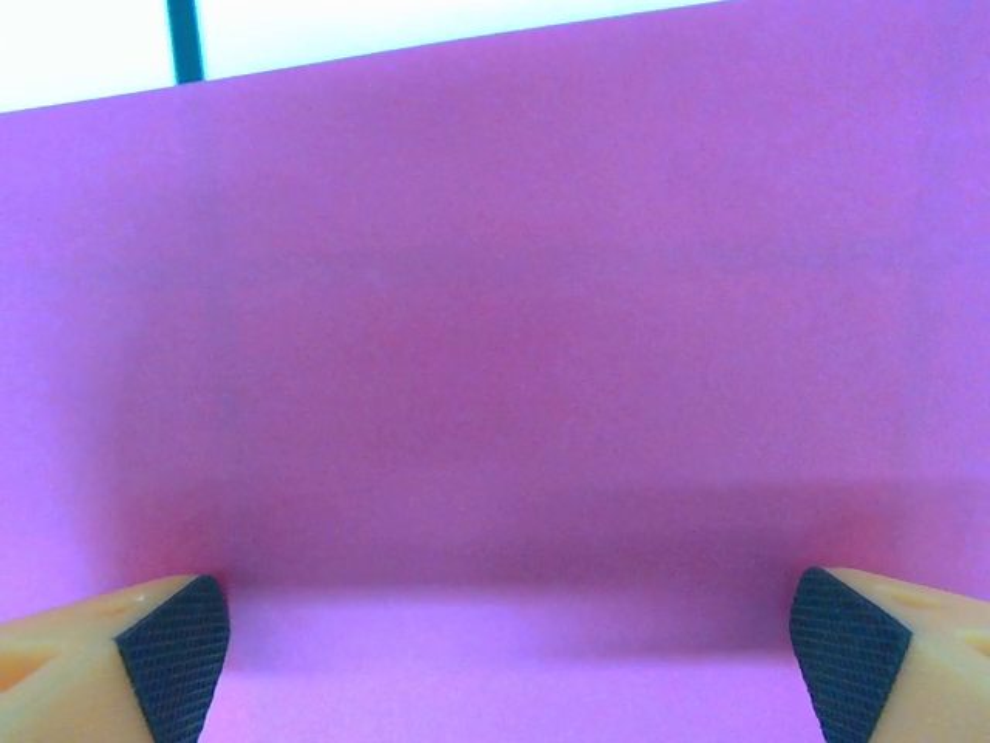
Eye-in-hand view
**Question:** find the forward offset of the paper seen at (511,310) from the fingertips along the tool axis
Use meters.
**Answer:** 0.015 m

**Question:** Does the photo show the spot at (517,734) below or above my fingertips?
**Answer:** below

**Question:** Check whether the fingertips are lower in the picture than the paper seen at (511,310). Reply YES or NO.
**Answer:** YES

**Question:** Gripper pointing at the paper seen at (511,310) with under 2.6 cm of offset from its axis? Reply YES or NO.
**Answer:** NO

